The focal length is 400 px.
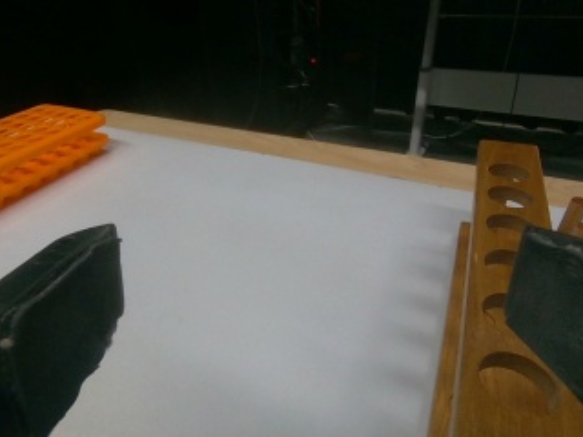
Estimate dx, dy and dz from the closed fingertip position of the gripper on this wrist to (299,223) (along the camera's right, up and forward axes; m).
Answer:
(0.003, 0.002, 0.241)

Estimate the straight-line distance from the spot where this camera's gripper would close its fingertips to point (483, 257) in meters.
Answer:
0.108

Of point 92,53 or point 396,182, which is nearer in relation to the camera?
point 396,182

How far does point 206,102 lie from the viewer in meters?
1.635

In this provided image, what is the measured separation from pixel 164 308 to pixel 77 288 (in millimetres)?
218

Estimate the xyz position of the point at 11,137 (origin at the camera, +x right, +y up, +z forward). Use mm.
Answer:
(-314, 91, 427)

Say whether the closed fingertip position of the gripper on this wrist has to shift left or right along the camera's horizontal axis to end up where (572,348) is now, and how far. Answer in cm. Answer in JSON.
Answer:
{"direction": "right", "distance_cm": 4.7}

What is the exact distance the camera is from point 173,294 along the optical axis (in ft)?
0.936

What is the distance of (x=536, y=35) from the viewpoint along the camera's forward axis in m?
1.552

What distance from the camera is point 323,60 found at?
6.718 feet

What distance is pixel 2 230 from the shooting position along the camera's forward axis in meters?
0.360

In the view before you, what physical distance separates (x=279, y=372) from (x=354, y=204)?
0.615 ft

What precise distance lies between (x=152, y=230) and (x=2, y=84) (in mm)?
965

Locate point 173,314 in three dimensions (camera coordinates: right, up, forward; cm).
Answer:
(-8.1, -6.6, 27.0)

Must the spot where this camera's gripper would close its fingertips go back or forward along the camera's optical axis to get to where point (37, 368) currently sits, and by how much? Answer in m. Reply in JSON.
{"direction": "back", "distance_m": 0.054}

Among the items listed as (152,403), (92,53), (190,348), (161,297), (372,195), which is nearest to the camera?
(152,403)

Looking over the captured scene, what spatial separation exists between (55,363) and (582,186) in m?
0.491

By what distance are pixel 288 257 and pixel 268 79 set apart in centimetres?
139.8

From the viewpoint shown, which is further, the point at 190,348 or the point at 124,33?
the point at 124,33

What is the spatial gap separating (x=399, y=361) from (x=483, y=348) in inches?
3.97

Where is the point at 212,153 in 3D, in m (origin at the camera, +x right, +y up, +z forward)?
(-0.097, 0.079, 0.479)

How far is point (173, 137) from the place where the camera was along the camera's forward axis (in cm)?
57.1

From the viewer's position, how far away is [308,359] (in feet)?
0.778

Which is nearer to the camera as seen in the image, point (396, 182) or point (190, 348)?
point (190, 348)

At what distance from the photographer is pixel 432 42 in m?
1.501

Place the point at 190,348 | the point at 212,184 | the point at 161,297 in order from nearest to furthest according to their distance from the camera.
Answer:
the point at 190,348, the point at 161,297, the point at 212,184

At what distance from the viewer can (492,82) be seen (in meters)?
1.510
